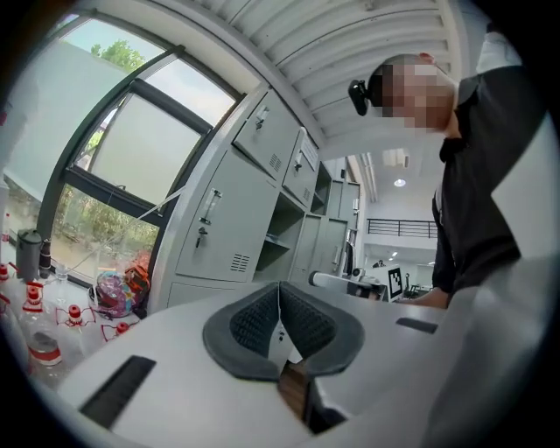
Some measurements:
(1) Please tell me the depth of pixel (364, 171) as seen from the camera. Roughly is fine.
Solution: 448 centimetres
(2) depth of pixel (183, 234)
Roughly is fine.
Solution: 32 centimetres
(3) Estimate the camera's range to pixel (190, 290). Roughly is fine.
Solution: 33 centimetres
(4) Report the point-to-point distance between pixel (312, 333) and pixel (190, 290). Roughly is fine.
Solution: 42 centimetres
(5) Could you estimate how far pixel (292, 297) is from the camera? Roughly is fine.
Solution: 9 centimetres
(6) I want to know how far pixel (183, 234) is from pixel (292, 297). Roughly is fine.
Solution: 37 centimetres
(7) is the camera less than 800 centimetres away from pixel (359, 159)
Solution: Yes
